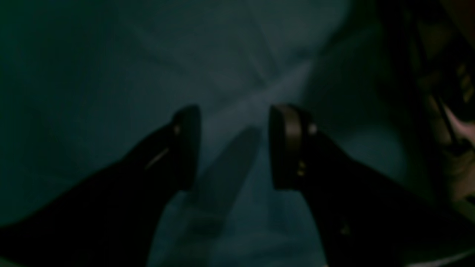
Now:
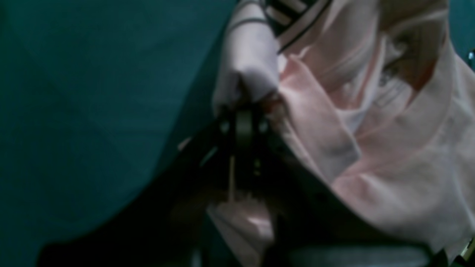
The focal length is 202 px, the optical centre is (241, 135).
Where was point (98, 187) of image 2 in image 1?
[190, 14]
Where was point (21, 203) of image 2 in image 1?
[105, 14]
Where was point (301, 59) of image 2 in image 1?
out of view
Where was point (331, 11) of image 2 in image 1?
out of view
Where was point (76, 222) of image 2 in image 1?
[161, 51]
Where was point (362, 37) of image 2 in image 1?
out of view
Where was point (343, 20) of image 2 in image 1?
out of view
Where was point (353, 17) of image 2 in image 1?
out of view
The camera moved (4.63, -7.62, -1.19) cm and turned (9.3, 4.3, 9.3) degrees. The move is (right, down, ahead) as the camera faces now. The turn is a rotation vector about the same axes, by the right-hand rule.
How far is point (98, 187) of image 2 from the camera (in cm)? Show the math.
Match in image 1: (190, 14)
Lens distortion: small
Without the rotation = (190, 14) rotated by (-9.3, -4.3, -9.3) degrees = (163, 63)
Parallax in y = 63 - 187 = -124 px
Pixels from centre = 63 - 135 = -72 px
Depth = (focal length × move down - pixels from centre × move ahead) / parallax = (202 × (-7.62) - (-72) × (-1.19)) / (-124) = (-1539.24 - 85.68) / (-124) = -1624.92 / (-124) = 13.1 cm
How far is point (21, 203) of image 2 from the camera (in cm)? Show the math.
Match in image 1: (105, 14)
Lens distortion: too large to triangulate
Depth ≈ 12.1 cm
